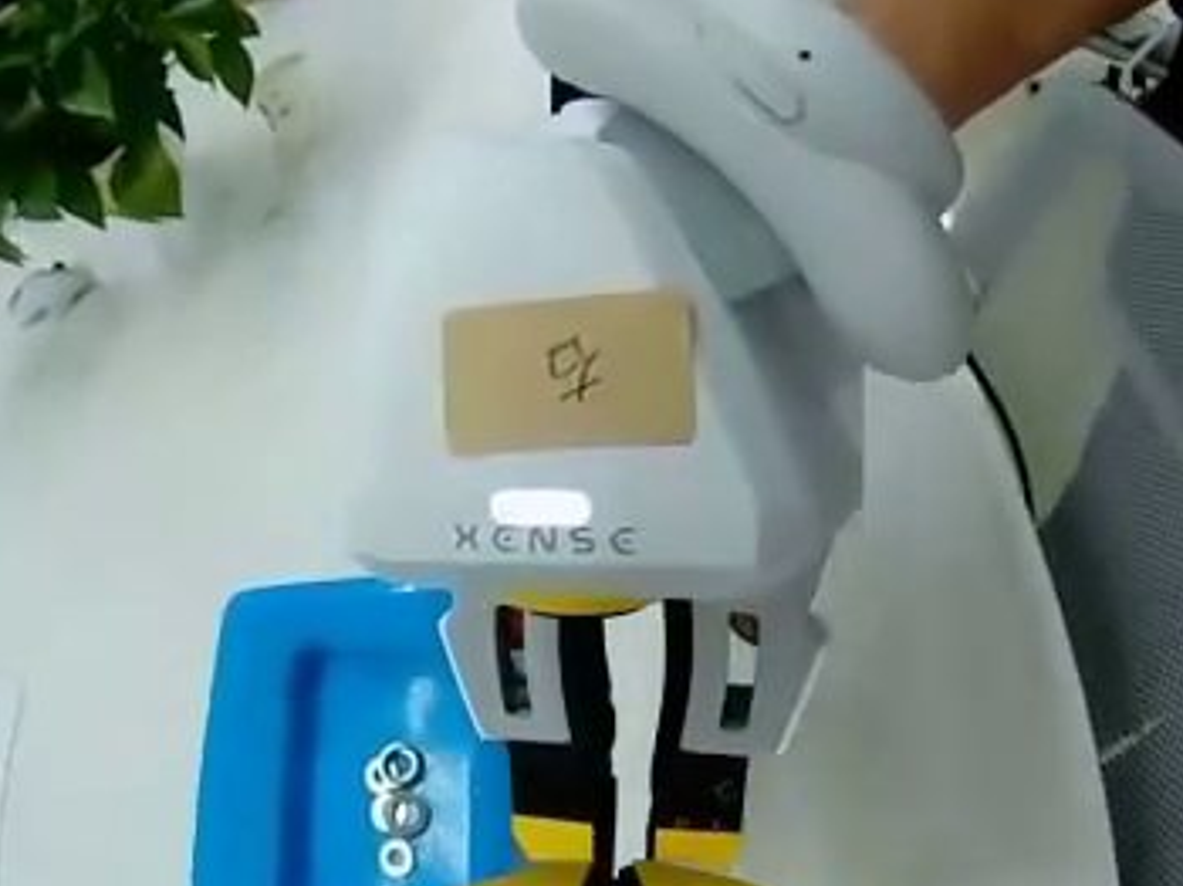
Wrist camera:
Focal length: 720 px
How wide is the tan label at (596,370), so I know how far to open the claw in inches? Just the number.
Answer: 0.6
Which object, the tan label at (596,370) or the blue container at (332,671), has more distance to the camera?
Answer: blue container
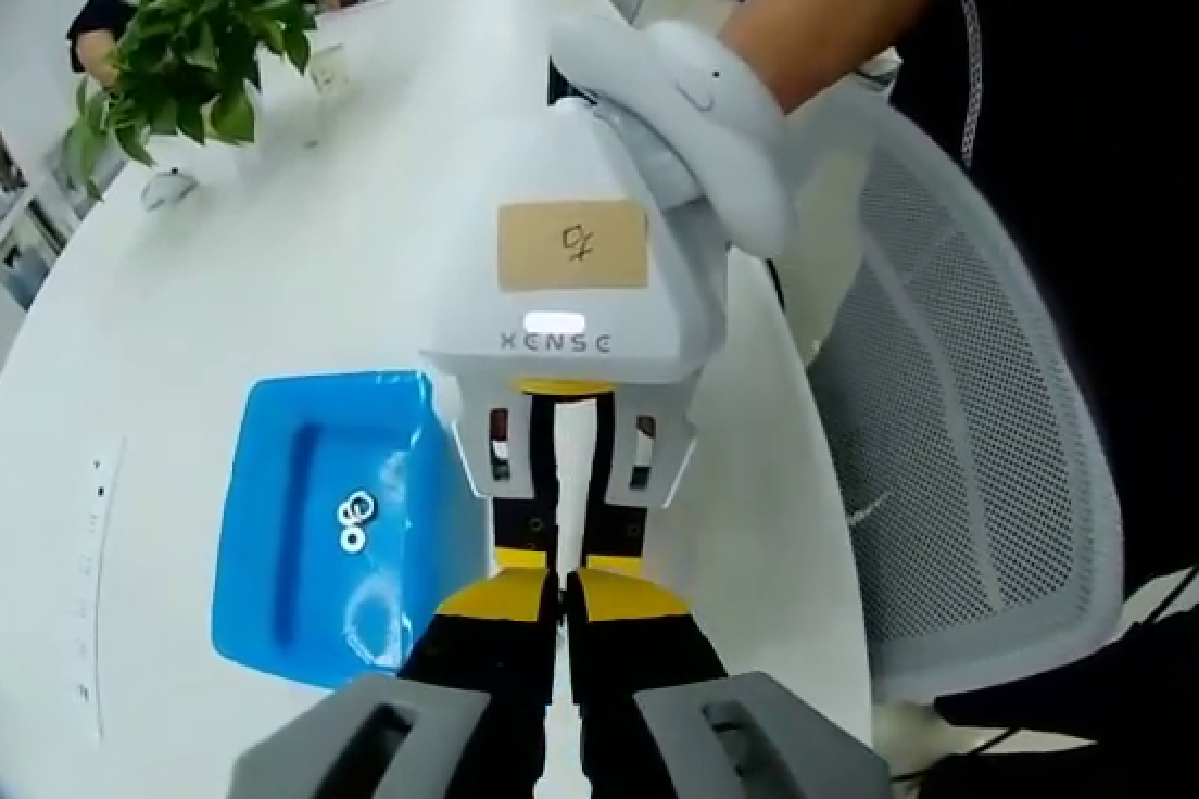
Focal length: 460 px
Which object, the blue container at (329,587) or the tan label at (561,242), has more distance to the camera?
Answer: blue container
